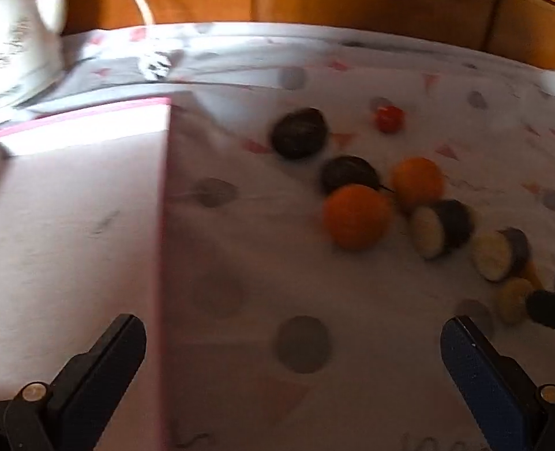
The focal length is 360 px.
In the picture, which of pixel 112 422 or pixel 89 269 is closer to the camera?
pixel 112 422

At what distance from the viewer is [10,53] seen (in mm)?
280

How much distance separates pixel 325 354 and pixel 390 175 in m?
0.163

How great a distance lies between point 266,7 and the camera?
0.439 m

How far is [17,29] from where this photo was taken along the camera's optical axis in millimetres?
272

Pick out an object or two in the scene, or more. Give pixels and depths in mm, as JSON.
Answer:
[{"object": "shallow pink-rimmed white tray", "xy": [53, 248], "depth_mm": 196}]

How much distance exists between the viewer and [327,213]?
205 mm

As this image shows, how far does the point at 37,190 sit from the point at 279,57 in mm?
313

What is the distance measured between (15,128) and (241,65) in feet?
0.864

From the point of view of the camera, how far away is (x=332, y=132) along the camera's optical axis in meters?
0.309

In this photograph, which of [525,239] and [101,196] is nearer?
[525,239]

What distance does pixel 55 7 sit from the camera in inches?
12.05

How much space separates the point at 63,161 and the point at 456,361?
30.2 centimetres

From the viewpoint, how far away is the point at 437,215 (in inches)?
7.71

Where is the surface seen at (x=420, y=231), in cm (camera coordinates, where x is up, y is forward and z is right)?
(-0.4, 21.0, 9.0)

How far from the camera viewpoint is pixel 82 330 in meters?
0.162

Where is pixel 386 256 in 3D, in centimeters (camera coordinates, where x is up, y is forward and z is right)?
(-1.9, 21.1, 6.7)

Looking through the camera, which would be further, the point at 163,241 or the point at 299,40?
the point at 299,40
